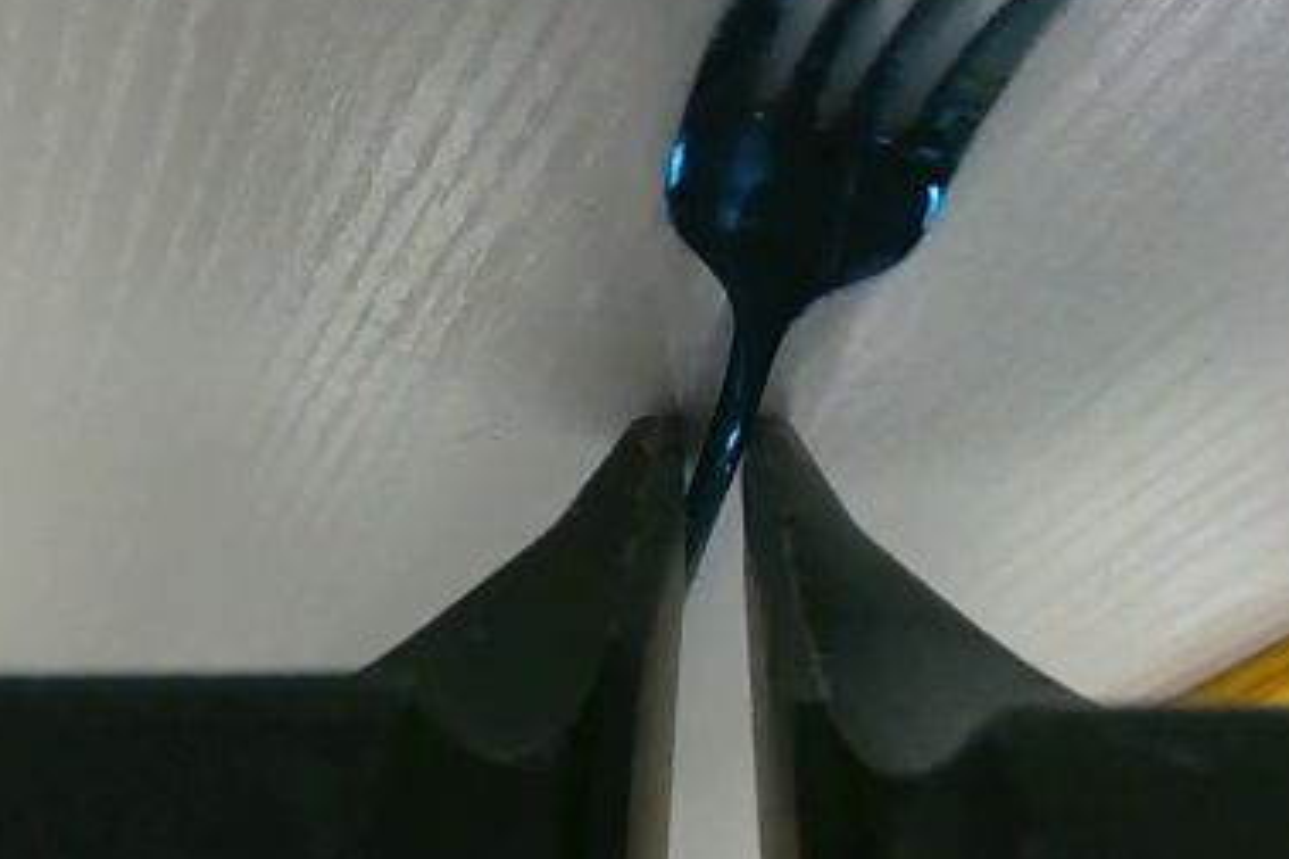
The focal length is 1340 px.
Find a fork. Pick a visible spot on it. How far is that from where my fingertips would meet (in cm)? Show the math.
Where the fingertips would meet: at (711, 450), depth ≈ 14.9 cm
Fork: at (803, 192), depth ≈ 11.3 cm
Ahead = object depth − fingertip depth = 11.3 − 14.9 = -3.6 cm
Right of the fingertips ≈ 0.8 cm
Down from the fingertips ≈ -2.6 cm
Distance = √(ahead² + right² + down²) = √((-3.6)² + 0.8² + (-2.6)²) = 4.5 cm
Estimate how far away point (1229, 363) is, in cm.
12.7
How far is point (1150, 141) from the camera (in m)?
0.107
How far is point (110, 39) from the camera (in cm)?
11.1
